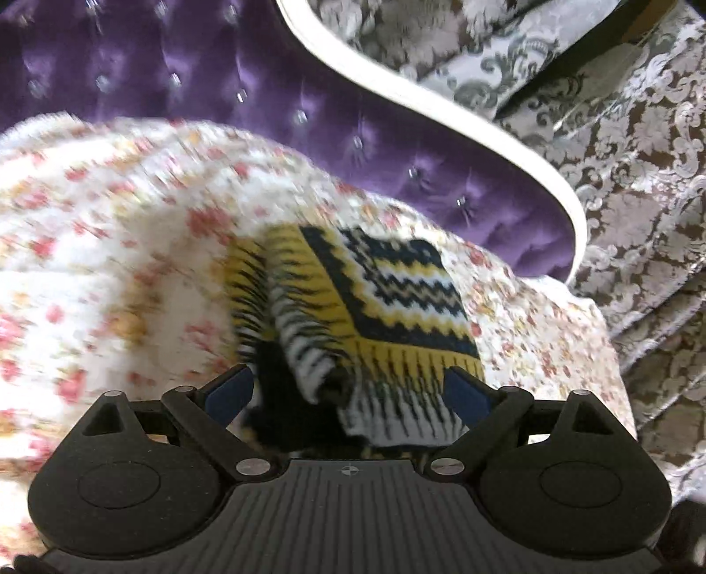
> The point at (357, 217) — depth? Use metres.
Its depth is about 0.378 metres.
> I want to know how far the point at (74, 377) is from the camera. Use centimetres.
Close to 13.6 centimetres.
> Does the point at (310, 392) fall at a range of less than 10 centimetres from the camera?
nope
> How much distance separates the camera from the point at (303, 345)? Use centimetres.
Maybe 18.0 centimetres.
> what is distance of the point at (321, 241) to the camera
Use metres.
I'd estimate 0.251 metres.
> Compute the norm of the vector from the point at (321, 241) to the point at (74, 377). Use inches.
I'd say 7.9 inches.
